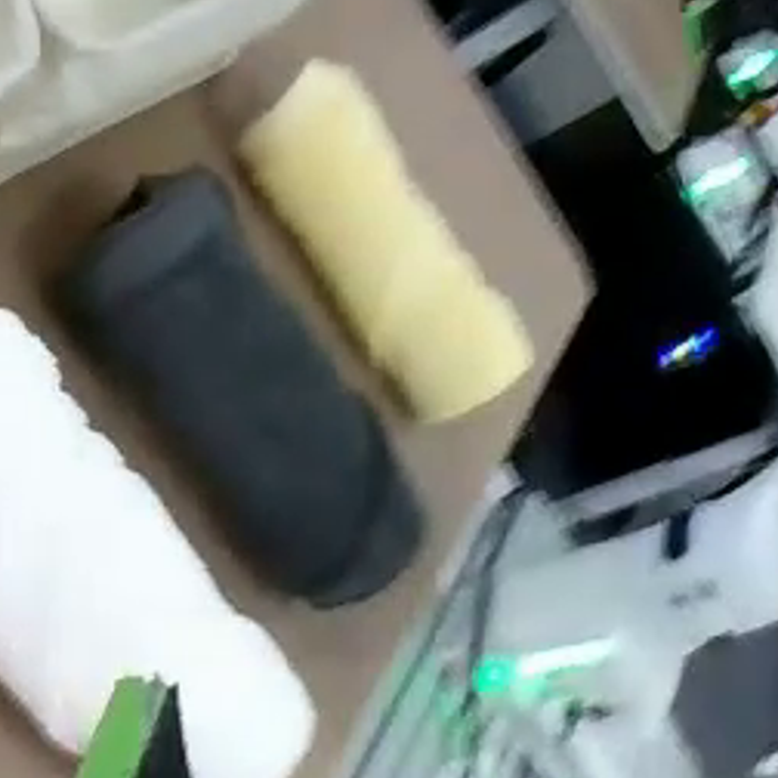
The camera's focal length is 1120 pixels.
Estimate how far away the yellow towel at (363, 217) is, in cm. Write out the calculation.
Actual size ≈ 20.9 cm
Edge pixels: (282, 97), (486, 398)
Size in pixels = √((486 - 282)² + (398 - 97)²) = 364 px
Distance = focal length · actual size / size in pixels = 1120 · 20.9 / 364 = 64.3 cm
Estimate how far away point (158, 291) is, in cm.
45.6
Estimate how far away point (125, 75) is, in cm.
45.1
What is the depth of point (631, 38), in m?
1.786
